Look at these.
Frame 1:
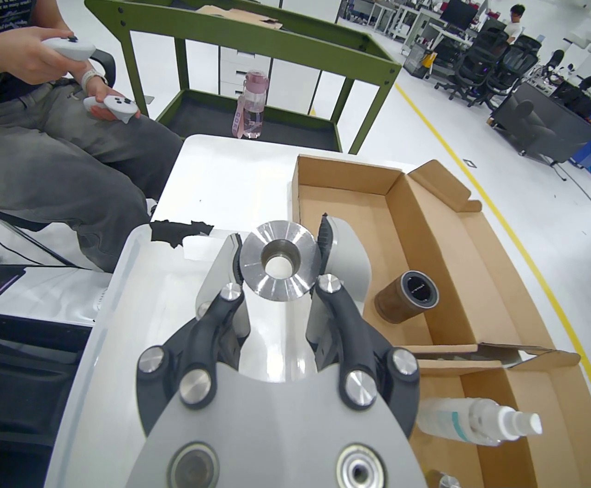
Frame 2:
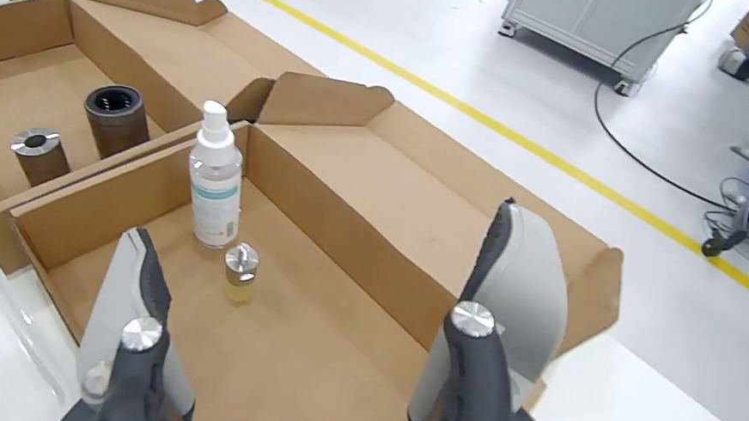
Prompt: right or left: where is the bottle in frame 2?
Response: left

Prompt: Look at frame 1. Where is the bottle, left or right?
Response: right

